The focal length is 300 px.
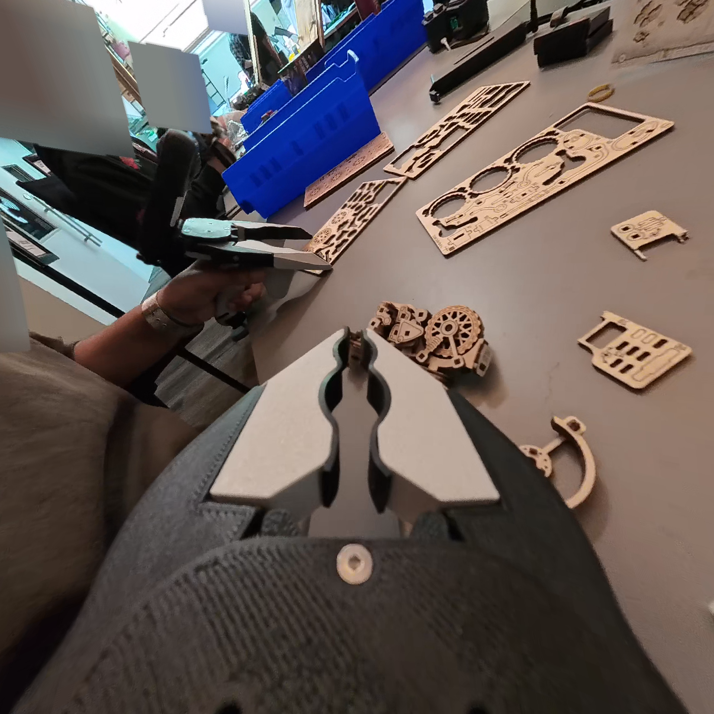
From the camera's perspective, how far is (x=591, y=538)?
0.115 m

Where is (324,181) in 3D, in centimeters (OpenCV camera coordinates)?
(-5.6, -30.3, 51.7)

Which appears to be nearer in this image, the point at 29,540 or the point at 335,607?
the point at 335,607

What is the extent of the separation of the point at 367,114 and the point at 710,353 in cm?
54.2

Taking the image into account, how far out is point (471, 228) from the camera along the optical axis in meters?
0.251

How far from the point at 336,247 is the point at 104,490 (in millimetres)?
315

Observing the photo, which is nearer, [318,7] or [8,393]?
[8,393]

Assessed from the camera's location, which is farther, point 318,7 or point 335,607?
point 318,7

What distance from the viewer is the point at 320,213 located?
460 millimetres

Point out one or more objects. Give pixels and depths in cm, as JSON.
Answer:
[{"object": "sheet", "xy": [359, 208], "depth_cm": 39.3}, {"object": "half-built wooden model", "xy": [436, 344], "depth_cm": 17.8}, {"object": "blue bin", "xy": [309, 135], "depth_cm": 49.2}]

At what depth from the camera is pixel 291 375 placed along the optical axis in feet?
0.329

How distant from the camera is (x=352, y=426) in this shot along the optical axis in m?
0.203

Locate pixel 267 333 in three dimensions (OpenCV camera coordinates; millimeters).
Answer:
(-101, -26, 338)

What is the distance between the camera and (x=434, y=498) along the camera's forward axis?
0.064m

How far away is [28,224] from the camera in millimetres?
3595

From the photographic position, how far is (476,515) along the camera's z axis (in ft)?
0.200

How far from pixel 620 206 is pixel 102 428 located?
40.8cm

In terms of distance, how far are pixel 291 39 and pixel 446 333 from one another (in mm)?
5838
